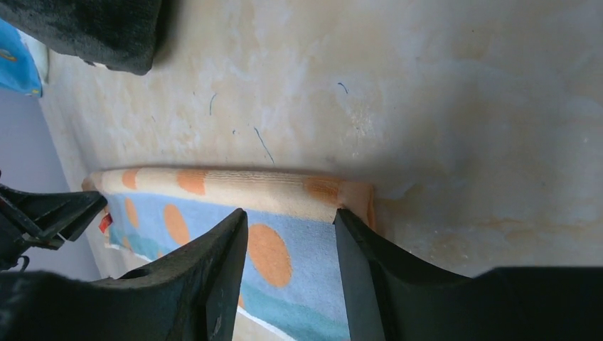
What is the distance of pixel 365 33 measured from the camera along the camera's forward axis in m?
0.122

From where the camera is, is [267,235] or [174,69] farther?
[174,69]

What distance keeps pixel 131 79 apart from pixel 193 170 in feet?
0.412

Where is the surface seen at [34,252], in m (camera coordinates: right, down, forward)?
(-0.604, 0.181, 0.686)

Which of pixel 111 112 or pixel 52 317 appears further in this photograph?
pixel 111 112

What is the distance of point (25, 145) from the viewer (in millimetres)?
665

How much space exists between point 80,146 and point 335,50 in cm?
53.7

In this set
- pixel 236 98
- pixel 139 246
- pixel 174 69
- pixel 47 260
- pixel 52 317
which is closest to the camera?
pixel 52 317

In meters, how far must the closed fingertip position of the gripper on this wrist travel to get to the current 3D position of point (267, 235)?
0.054

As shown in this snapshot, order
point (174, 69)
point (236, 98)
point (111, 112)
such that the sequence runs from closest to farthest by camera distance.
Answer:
point (236, 98), point (174, 69), point (111, 112)

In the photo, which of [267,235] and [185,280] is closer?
[185,280]

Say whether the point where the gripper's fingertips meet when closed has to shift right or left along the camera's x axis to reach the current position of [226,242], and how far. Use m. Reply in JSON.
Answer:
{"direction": "left", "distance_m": 0.021}

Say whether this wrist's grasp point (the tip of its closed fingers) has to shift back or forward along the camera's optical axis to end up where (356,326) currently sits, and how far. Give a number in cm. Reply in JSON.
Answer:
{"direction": "back", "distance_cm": 4.8}

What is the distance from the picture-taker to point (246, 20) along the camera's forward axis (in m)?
0.165

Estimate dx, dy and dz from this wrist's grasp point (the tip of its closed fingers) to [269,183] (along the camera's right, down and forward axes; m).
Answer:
(-0.015, -0.014, 0.029)

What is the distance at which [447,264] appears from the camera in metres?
0.126

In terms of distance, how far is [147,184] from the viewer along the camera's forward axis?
30.4 cm

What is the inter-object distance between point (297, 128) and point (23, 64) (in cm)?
70.0

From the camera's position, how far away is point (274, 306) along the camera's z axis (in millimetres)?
215

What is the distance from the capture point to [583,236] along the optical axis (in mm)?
93

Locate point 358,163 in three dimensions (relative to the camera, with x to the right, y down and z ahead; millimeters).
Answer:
(26, -4, 142)

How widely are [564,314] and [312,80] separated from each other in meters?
0.131

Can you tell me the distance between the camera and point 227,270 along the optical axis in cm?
10.1

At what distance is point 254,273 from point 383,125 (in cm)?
14.6

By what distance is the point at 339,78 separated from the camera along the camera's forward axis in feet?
0.446

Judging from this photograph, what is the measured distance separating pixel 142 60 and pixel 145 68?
0.011 meters

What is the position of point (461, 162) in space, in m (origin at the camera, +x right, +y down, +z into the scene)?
(0.058, -0.004, 0.111)
